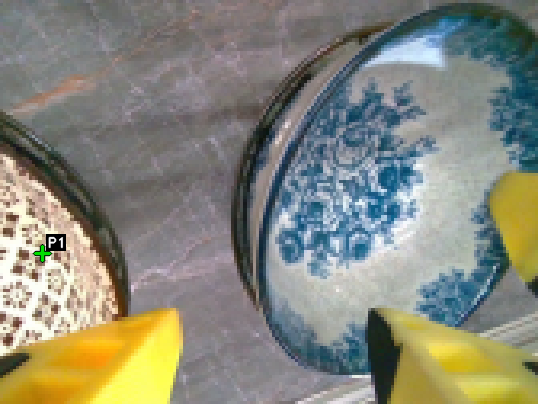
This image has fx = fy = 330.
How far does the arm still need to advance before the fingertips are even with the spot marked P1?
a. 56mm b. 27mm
b.
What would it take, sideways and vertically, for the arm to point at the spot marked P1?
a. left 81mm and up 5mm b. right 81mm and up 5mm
a.
